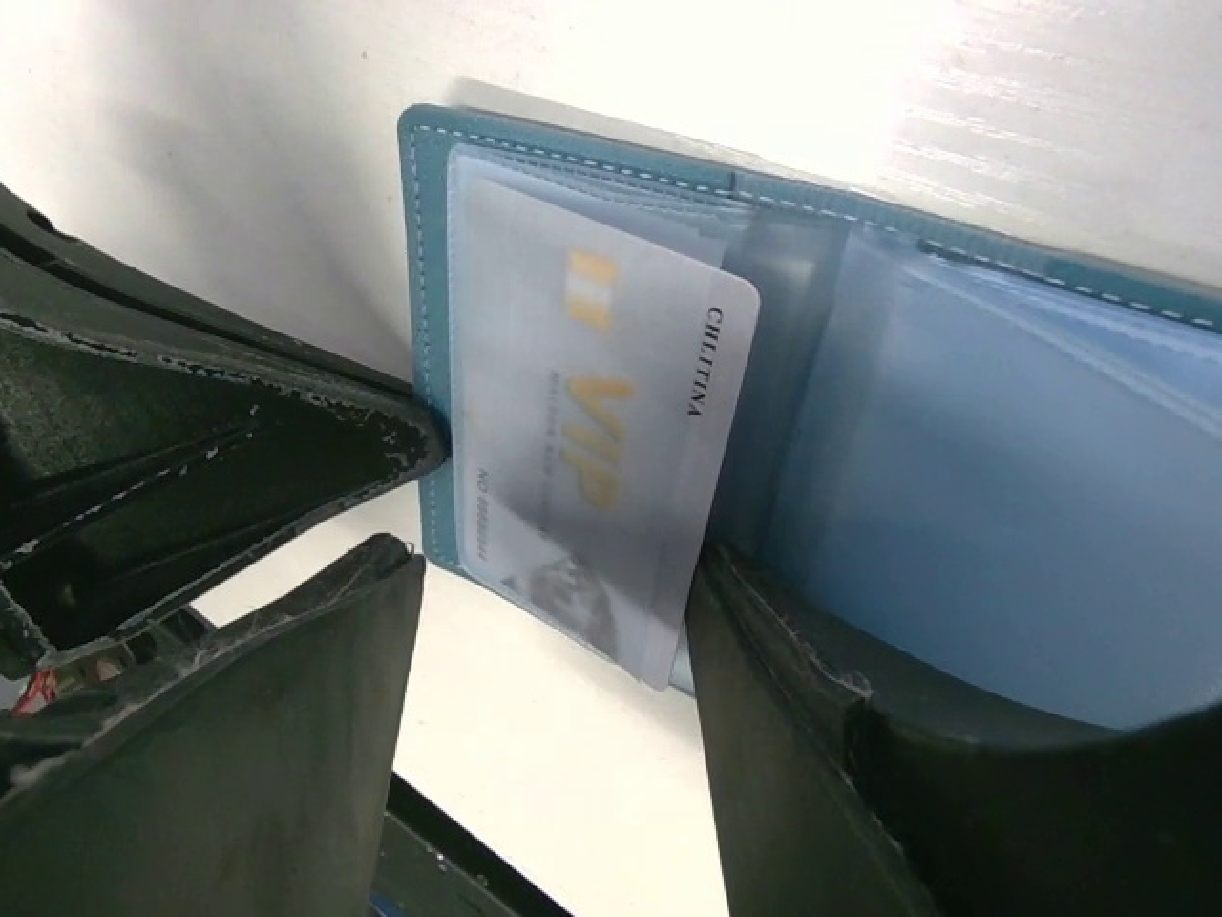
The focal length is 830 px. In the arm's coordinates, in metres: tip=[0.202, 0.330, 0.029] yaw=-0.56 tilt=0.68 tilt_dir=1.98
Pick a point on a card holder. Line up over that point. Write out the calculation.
Card holder: pixel (1049, 482)
Where the gripper would land: (573, 535)
Error right in the image ≈ 0.071 m
Error up in the image ≈ 0.034 m
Image right, in the arm's axes = (cos(yaw), sin(yaw)) = (cos(-0.56), sin(-0.56)) = (0.847, -0.531)
Image up, in the arm's axes = (-sin(yaw), cos(yaw)) = (0.531, 0.847)
Move = error right × image right + error up × image up = 0.071 × (0.847, -0.531) + 0.034 × (0.531, 0.847) = (0.078, -0.009) m
Target = tip + move = (0.202, 0.330) + (0.078, -0.009) = (0.280, 0.321) m
Length of the move = √(0.078² + (-0.009)²) = 0.079 m
Lined up before the move (within 0.02 m)? 0.079 ≥ 0.02, so no
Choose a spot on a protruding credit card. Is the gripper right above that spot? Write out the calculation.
Protruding credit card: pixel (600, 323)
Where the gripper would land: (573, 535)
Error right in the image ≈ 0.004 m
Error up in the image ≈ 0.043 m
Image right, in the arm's axes = (cos(yaw), sin(yaw)) = (cos(-0.56), sin(-0.56)) = (0.847, -0.531)
Image up, in the arm's axes = (-sin(yaw), cos(yaw)) = (0.531, 0.847)
Move = error right × image right + error up × image up = 0.004 × (0.847, -0.531) + 0.043 × (0.531, 0.847) = (0.026, 0.034) m
Target = tip + move = (0.202, 0.330) + (0.026, 0.034) = (0.228, 0.364) m
Length of the move = √(0.026² + 0.034²) = 0.043 m
Lined up (within 0.02 m)? 0.043 ≥ 0.02, so no
